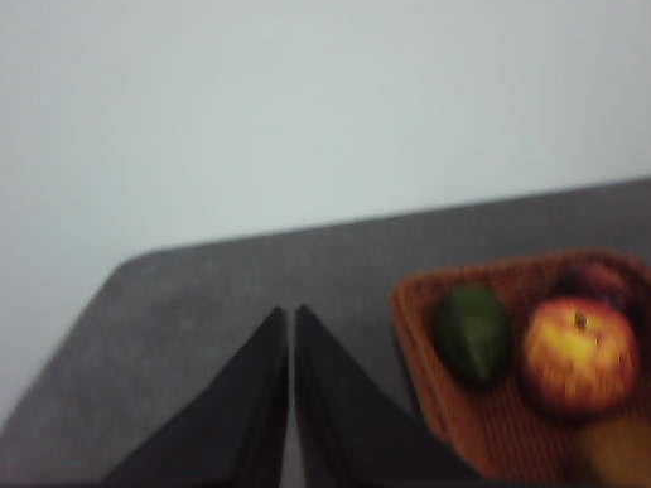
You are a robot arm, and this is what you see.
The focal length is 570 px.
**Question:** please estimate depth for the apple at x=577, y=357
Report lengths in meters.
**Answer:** 0.342

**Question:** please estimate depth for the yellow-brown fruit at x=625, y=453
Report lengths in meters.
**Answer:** 0.282

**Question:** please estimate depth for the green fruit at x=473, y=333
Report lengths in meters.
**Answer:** 0.400

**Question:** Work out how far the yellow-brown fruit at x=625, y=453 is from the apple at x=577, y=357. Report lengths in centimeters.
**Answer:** 6.7

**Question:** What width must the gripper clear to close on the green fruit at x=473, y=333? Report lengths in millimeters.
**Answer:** 54

